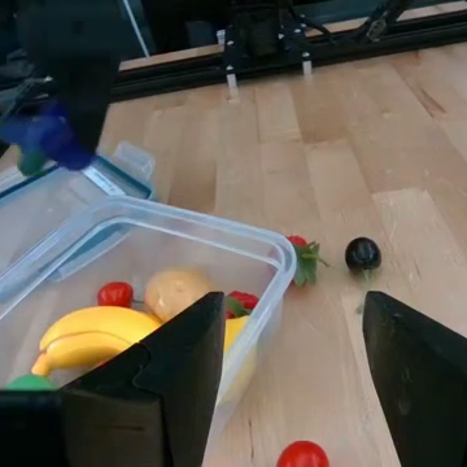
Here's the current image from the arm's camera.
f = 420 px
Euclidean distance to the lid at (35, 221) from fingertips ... 382 mm
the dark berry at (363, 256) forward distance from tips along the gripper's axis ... 176 mm
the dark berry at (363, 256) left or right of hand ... right
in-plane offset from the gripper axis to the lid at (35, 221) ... left: 232 mm, down: 70 mm
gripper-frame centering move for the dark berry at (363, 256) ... right: 62 mm, down: 57 mm
